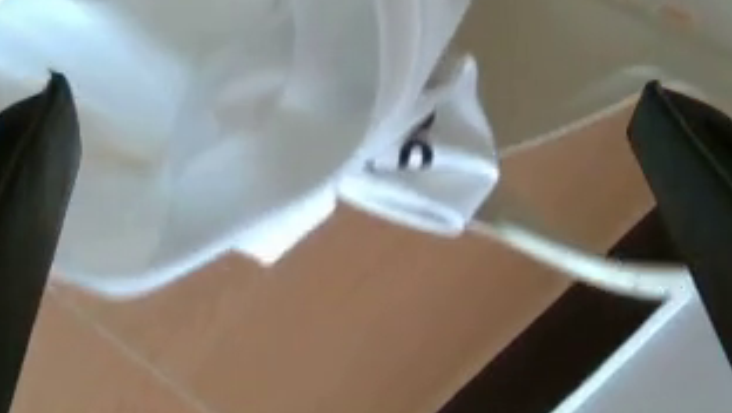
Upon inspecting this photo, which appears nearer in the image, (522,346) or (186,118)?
(186,118)

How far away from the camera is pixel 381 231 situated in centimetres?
71.7

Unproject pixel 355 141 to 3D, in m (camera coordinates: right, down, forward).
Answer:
(-0.003, -0.019, 0.223)

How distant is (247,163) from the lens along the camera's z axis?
22.5cm

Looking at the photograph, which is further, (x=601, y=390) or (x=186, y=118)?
(x=601, y=390)

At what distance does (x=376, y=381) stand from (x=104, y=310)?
0.291 m

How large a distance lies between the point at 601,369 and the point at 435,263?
18.8 cm

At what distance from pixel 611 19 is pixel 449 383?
0.527 meters

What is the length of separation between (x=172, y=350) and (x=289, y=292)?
0.117 metres

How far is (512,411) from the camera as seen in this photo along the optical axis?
787mm

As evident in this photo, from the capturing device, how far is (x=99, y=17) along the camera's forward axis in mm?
222

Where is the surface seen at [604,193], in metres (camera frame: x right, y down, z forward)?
(0.245, -0.015, 0.809)

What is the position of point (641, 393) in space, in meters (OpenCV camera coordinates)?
(0.250, 0.169, 0.731)

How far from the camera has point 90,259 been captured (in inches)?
9.82

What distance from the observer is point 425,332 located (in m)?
0.790

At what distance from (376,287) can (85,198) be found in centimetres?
51.1

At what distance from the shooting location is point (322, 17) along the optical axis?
227 millimetres

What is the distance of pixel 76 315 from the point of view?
0.626m

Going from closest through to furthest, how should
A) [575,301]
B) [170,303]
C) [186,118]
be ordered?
1. [186,118]
2. [170,303]
3. [575,301]

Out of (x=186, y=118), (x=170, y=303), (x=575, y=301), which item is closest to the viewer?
(x=186, y=118)

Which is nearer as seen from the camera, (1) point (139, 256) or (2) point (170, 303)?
(1) point (139, 256)

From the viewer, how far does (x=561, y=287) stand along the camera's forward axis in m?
0.836

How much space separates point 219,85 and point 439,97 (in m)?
0.072
